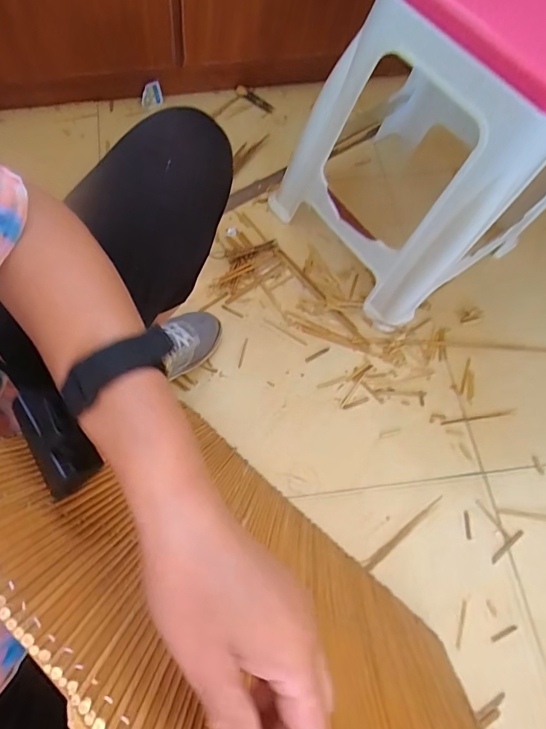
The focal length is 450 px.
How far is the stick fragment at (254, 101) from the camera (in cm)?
90.6
